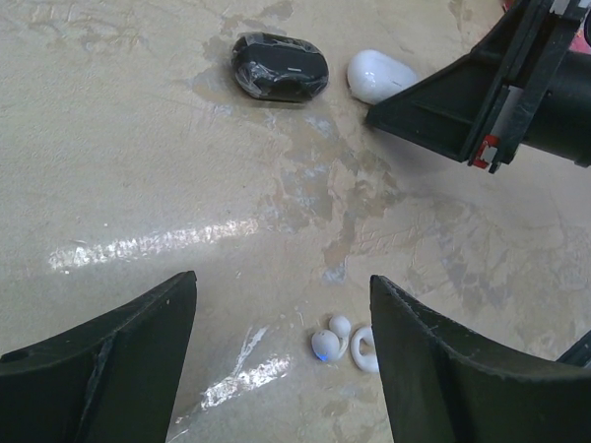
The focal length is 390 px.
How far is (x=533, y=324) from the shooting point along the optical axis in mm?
347

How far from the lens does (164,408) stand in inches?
4.56

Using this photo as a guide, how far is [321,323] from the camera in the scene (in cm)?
22.8

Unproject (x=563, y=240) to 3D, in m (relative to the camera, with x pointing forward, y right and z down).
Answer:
(0.418, 0.299, 0.021)

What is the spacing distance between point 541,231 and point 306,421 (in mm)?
329

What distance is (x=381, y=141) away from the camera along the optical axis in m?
0.294

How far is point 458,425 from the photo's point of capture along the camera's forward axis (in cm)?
6.7

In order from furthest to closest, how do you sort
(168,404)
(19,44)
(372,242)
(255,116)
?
(372,242) > (255,116) > (19,44) > (168,404)

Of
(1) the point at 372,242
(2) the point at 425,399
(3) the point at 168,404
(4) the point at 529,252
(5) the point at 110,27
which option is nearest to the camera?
(2) the point at 425,399

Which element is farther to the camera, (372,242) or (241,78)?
(372,242)

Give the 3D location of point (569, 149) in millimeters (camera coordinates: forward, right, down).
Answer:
(213, 156, -41)

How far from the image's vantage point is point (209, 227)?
20.5 centimetres

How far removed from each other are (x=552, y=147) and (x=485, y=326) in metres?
0.158

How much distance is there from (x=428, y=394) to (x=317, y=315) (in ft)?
0.485

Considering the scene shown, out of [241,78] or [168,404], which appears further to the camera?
[241,78]

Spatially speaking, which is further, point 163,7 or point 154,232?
point 163,7

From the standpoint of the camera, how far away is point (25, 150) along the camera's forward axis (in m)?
0.169

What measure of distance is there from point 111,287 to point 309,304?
4.22 inches

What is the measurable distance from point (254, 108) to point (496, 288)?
25.5cm

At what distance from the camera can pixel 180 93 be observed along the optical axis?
0.215 metres

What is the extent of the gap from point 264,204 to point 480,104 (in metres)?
0.143

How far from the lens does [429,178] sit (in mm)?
315

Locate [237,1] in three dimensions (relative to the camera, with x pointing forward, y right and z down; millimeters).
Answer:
(252, -38, -145)
